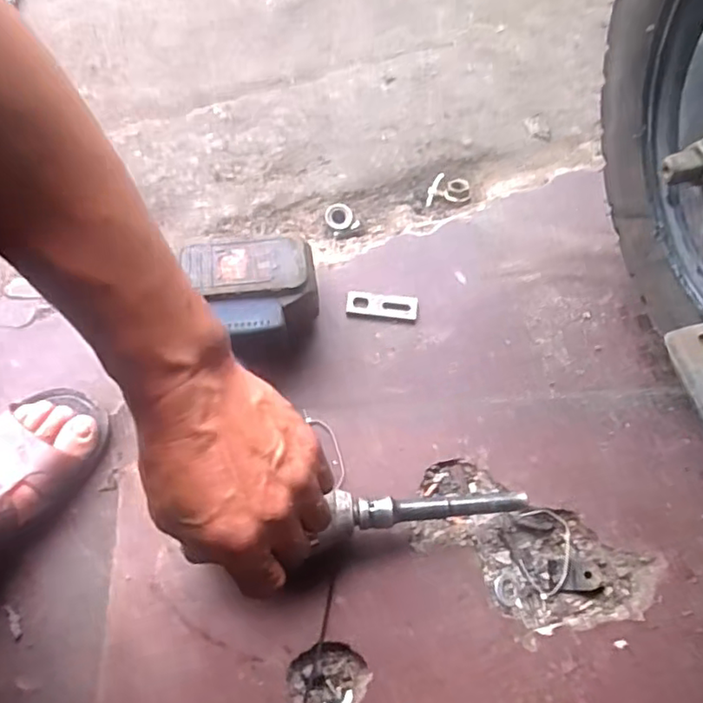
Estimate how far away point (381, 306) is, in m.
0.541
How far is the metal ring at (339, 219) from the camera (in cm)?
60.6
